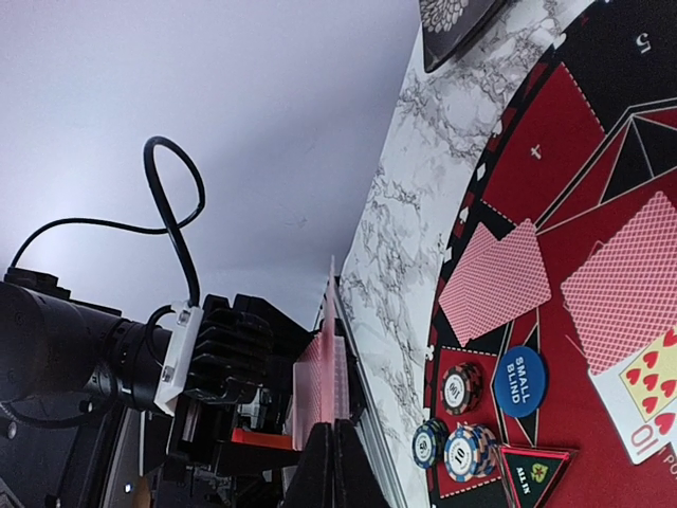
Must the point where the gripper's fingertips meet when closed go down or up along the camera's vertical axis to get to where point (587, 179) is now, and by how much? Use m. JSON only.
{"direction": "up", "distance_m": 0.096}

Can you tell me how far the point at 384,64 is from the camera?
0.542m

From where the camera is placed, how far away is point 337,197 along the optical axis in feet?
2.162

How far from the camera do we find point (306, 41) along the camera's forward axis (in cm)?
51.8

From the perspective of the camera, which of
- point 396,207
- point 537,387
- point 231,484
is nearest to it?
point 537,387

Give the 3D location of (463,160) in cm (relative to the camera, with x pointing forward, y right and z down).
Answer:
(33.4, 13.1, -8.9)

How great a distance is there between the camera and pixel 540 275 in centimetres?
21.7

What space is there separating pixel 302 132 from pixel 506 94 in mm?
378

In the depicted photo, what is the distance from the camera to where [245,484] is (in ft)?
8.086

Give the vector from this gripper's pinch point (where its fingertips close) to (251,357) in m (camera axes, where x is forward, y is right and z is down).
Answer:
(0.034, -0.030, -0.013)

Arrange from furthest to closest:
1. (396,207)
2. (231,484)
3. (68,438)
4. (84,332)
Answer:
(68,438) → (231,484) → (396,207) → (84,332)

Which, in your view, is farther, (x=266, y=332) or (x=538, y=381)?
(x=538, y=381)

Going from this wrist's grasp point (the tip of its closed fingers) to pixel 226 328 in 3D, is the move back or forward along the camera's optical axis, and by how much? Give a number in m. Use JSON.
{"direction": "forward", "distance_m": 0.038}

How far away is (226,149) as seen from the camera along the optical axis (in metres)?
0.584

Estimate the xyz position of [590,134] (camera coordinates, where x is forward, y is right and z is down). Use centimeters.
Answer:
(18.3, 16.6, -7.4)

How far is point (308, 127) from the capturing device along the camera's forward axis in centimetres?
58.6

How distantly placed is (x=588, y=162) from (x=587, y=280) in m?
0.074

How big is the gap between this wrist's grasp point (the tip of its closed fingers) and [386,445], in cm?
33.5

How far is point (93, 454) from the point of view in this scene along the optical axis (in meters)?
3.523

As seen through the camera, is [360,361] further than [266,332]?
Yes

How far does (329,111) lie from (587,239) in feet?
1.572

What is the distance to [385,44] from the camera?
529 millimetres

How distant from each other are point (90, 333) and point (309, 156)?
0.496 m

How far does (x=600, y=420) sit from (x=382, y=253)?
368 mm

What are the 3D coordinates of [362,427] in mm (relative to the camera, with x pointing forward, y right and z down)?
(448, 44, 234)

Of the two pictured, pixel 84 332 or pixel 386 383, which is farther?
pixel 386 383

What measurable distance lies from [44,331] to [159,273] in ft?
1.963
